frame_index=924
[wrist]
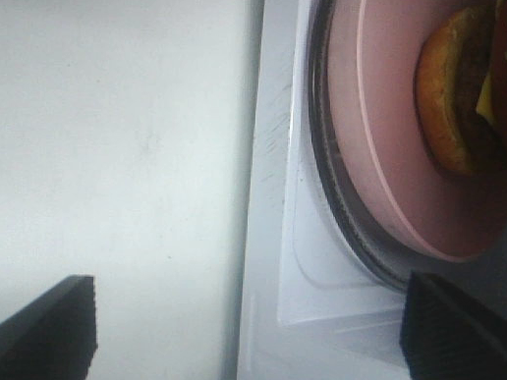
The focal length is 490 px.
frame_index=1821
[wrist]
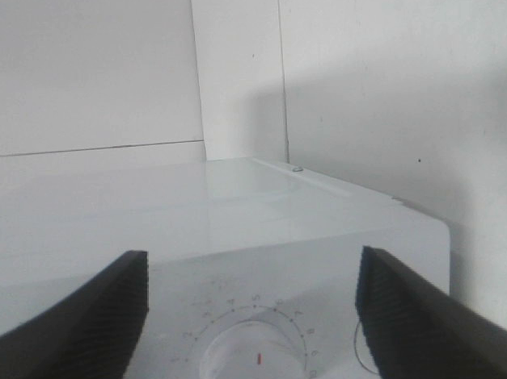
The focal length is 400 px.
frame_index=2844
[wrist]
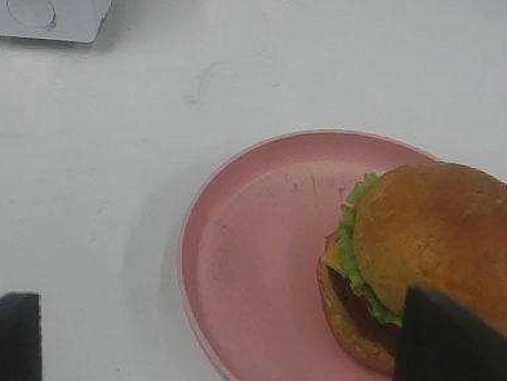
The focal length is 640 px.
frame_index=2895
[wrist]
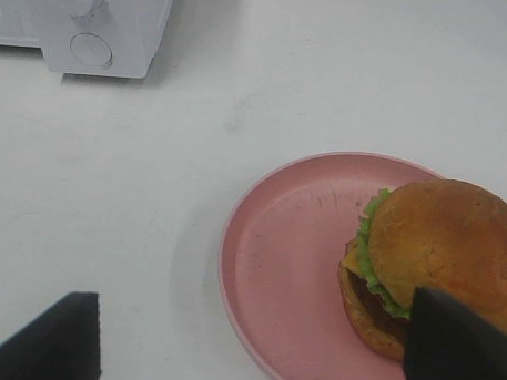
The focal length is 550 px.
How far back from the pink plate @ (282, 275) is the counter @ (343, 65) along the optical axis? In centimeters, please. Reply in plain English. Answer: It's 16.5cm farther away.
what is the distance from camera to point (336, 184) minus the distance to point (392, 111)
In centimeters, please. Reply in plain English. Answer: That's about -7.4cm.
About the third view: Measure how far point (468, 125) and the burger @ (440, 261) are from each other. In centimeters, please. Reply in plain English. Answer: They're about 22.5cm apart.
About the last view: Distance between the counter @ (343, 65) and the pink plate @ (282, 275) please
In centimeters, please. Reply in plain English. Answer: They're about 26.0cm apart.
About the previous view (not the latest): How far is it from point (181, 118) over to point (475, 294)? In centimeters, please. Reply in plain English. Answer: I'd say 26.0cm.
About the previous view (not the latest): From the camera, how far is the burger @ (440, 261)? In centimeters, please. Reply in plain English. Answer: Around 31.1cm.
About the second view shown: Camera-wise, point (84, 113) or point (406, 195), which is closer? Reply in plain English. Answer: Point (406, 195), I think.
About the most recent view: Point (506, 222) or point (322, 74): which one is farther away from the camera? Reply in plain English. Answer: My answer is point (322, 74).
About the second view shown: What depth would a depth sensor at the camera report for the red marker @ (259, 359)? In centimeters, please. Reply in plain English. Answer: It's 14.2cm away.
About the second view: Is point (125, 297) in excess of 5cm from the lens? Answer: yes
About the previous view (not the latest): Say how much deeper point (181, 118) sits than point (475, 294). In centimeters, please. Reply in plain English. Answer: About 18.0cm.
